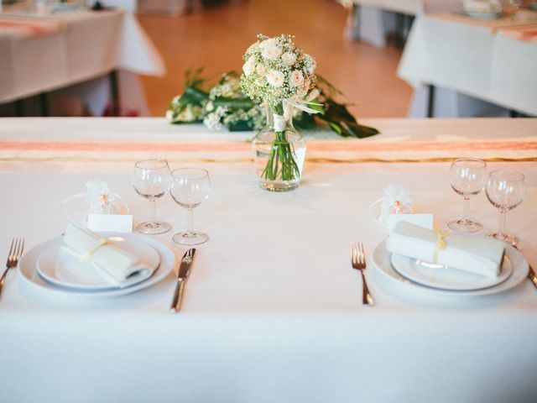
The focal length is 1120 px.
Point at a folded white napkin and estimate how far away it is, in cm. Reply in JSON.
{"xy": [447, 248], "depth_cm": 186.2}
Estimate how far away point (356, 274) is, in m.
1.95
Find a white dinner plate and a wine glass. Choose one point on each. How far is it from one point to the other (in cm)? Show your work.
White dinner plate: pixel (403, 281), depth ≈ 186.3 cm
Wine glass: pixel (190, 199), depth ≈ 205.3 cm
Gap across the image ≈ 39.2 cm
Depth gap = 205.3 - 186.3 = 19.0 cm
Total distance = √(gap across the image² + depth gap²) = √(39.2² + 19.0²) = 43.6 cm
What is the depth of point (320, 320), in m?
1.82
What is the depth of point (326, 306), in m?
1.84
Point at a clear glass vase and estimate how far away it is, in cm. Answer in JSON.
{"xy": [278, 152], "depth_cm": 232.0}
